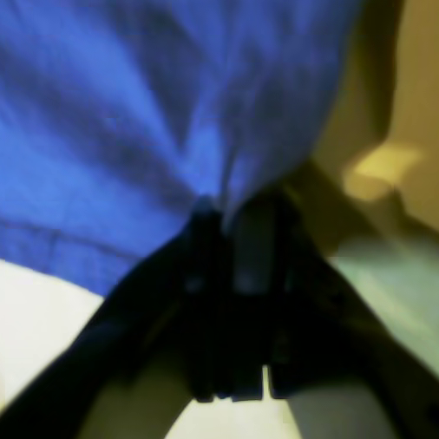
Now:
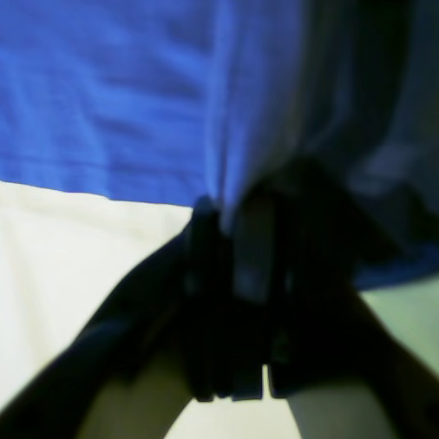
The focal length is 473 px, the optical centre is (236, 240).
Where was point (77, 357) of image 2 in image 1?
on the gripper
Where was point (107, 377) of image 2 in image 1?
on the gripper
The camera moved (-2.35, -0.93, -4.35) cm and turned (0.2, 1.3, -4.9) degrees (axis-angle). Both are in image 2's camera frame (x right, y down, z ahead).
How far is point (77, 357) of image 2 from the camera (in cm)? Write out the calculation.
Same point in image 1: it moves with the camera, so can't triangulate
Depth ≈ 7.1 cm
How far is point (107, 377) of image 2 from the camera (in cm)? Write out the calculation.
Same point in image 1: it moves with the camera, so can't triangulate
Depth ≈ 6.7 cm
